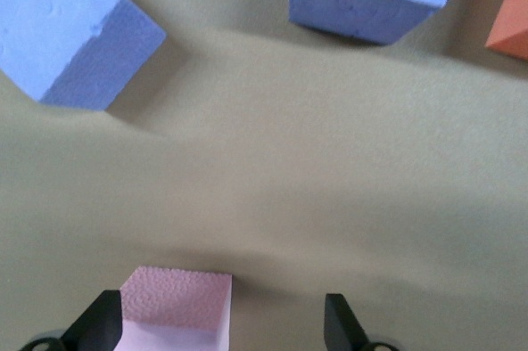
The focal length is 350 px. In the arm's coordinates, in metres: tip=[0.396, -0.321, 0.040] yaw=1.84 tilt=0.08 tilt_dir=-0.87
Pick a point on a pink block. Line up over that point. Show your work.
Pink block: pixel (172, 347)
Going straight down, the gripper lands at: (225, 302)
Error right in the picture ≈ -0.022 m
Error up in the picture ≈ -0.012 m
Picture right, in the arm's axes = (cos(yaw), sin(yaw)) = (cos(1.84), sin(1.84)) = (-0.266, 0.964)
Picture up, in the arm's axes = (-sin(yaw), cos(yaw)) = (-0.964, -0.266)
Move = error right · picture right + error up · picture up = -0.022 · (-0.266, 0.964) + (-0.012) · (-0.964, -0.266) = (0.017, -0.018) m
Target = tip + move = (0.396, -0.321) + (0.017, -0.018) = (0.413, -0.339) m
Length of the move = √(0.017² + (-0.018)²) = 0.025 m
Lined up already (within 0.02 m)? 0.025 ≥ 0.02, so no
